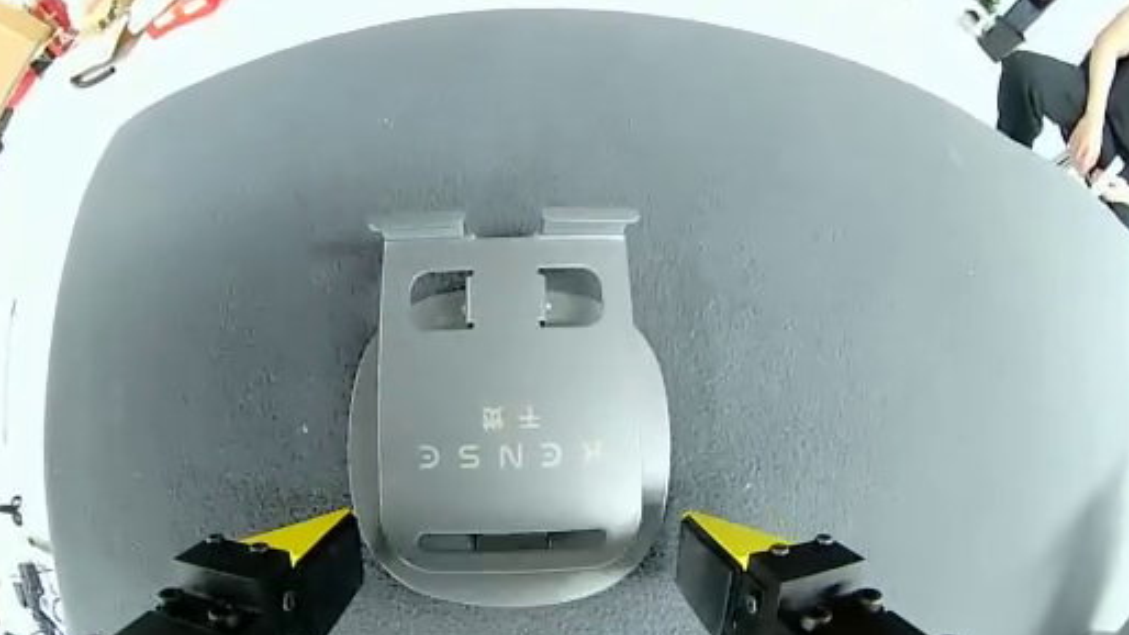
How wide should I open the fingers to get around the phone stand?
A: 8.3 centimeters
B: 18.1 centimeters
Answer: A
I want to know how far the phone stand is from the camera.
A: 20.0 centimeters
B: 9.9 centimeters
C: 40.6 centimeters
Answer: B
